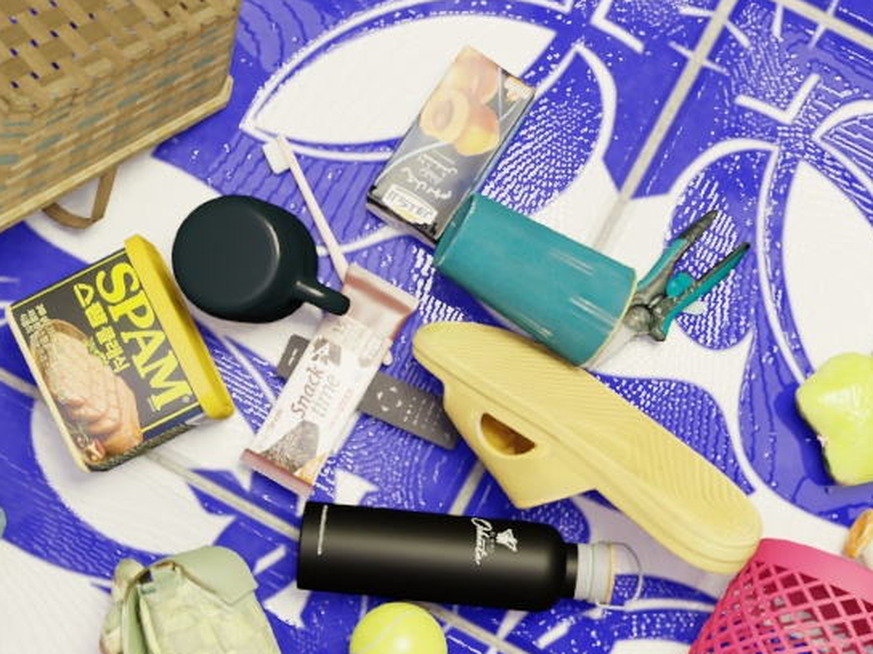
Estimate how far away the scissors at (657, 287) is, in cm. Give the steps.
Edges: (717, 209), (587, 366)
Physical size across the line of sight ≈ 14.1 cm
Size in pixels = √((717 − 587)² + (366 − 209)²) = 204 px
Focal length ≈ 1470 px
Distance = focal length × physical size ÷ size in pixels = 1470 × 14.1 ÷ 204 = 101.6 cm
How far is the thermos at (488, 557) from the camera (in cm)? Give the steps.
Edges: (297, 546), (639, 578)
Physical size across the line of sight ≈ 23.3 cm
Size in pixels = √((639 − 297)² + (578 − 546)²) = 343 px
Distance = focal length × physical size ÷ size in pixels = 1470 × 23.3 ÷ 343 = 99.9 cm
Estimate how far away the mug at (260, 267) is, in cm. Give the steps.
Edges: (186, 299), (349, 299)
Physical size across the line of sight ≈ 11.0 cm
Size in pixels = 349 − 186 = 163 px
Distance = focal length × physical size ÷ size in pixels = 1470 × 11.0 ÷ 163 = 99.2 cm
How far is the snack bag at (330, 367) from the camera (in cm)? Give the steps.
Edges: (386, 281), (272, 480)
Physical size across the line of sight ≈ 15.8 cm
Size in pixels = √((386 − 272)² + (480 − 281)²) = 229 px
Distance = focal length × physical size ÷ size in pixels = 1470 × 15.8 ÷ 229 = 101.4 cm
